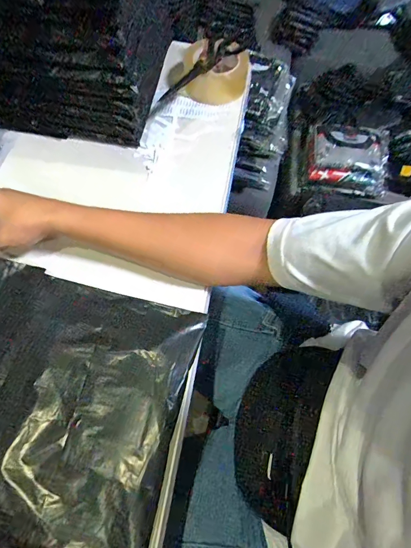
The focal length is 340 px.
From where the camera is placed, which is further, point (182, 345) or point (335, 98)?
point (335, 98)

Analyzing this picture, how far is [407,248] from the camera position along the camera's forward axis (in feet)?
0.978

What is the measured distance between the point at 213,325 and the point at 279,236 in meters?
0.250

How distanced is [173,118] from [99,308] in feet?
1.172

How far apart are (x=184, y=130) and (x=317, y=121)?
888 mm

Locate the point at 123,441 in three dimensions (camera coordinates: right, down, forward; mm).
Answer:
(-86, 177, 356)

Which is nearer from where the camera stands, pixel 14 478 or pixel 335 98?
pixel 14 478

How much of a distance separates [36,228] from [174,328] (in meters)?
0.203

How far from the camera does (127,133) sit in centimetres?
53.8

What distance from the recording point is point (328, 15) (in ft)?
3.914

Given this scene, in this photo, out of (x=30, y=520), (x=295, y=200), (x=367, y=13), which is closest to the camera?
(x=30, y=520)

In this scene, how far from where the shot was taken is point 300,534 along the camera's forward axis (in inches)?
14.12

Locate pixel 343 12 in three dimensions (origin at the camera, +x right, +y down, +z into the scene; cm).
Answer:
(49.4, -93.6, 120.5)

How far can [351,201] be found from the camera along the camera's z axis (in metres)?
1.093

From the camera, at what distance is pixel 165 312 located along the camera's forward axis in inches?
16.56

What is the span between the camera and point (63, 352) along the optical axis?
0.388 metres

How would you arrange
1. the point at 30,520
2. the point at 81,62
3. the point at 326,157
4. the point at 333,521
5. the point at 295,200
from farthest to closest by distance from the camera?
the point at 295,200 > the point at 326,157 > the point at 81,62 > the point at 333,521 > the point at 30,520

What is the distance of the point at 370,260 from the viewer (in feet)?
1.049

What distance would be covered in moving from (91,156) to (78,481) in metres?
0.455

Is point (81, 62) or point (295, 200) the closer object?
point (81, 62)

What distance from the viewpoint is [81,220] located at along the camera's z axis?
408 mm

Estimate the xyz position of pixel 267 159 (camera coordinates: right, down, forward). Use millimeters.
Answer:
(162, -302, 884)

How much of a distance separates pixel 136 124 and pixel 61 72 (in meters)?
0.120
